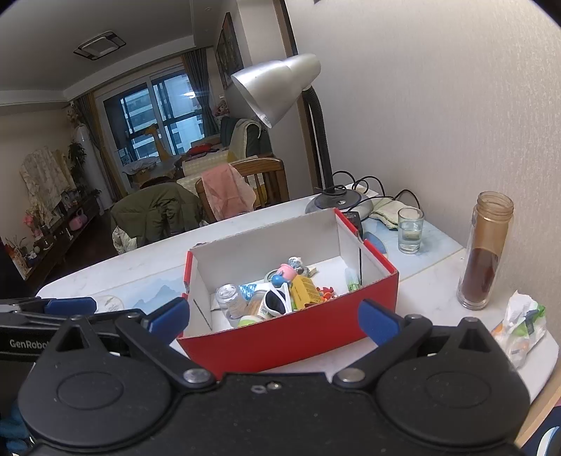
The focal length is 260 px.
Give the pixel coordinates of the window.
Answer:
(165, 112)

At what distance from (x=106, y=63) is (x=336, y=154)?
4.404 meters

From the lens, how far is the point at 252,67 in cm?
41.7

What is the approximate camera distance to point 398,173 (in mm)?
698

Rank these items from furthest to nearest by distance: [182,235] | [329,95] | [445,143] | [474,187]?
[329,95], [182,235], [445,143], [474,187]

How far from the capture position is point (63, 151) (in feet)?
10.503

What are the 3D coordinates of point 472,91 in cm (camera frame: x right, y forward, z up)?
(38.3, 33.5, 28.8)

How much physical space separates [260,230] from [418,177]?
460 millimetres

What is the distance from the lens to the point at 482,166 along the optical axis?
0.392 metres

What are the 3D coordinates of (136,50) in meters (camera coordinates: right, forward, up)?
(-2.269, 2.997, 3.101)

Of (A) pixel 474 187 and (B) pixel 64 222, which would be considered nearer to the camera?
(A) pixel 474 187

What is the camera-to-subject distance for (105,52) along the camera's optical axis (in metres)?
2.388

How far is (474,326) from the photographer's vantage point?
7.3 centimetres

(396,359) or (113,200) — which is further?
(113,200)

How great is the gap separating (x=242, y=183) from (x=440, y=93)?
1023 mm

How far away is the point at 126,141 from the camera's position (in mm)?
4221

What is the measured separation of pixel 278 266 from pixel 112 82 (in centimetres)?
526.8

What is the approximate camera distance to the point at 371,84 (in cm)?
64.3
